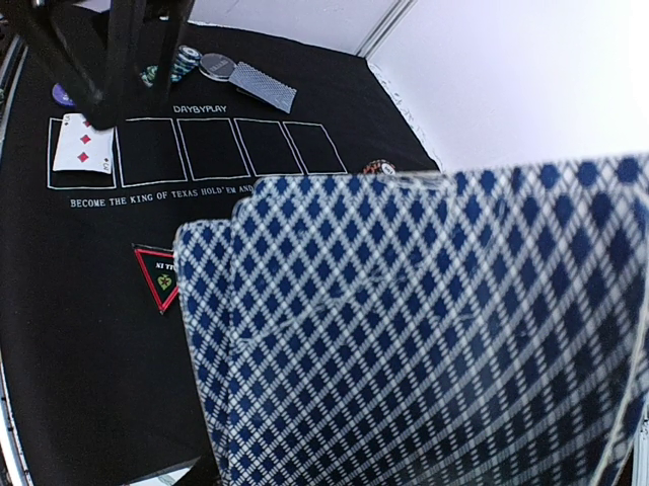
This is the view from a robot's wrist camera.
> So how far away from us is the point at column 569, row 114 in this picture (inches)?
It's 18.1 in away.
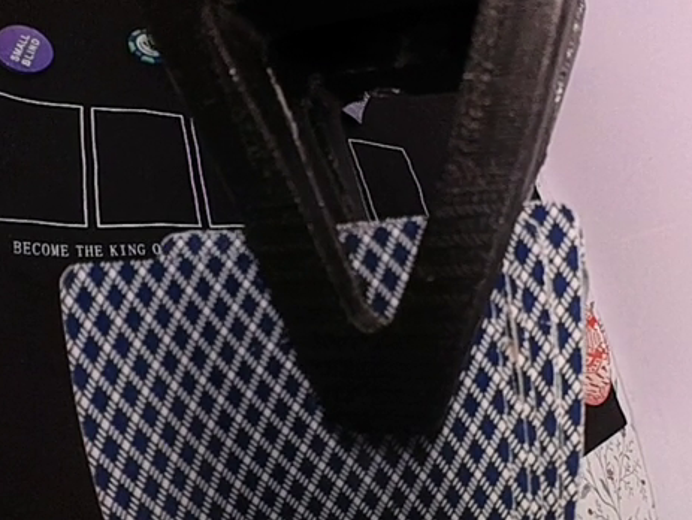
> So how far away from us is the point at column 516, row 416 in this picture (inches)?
It's 2.4 in away.
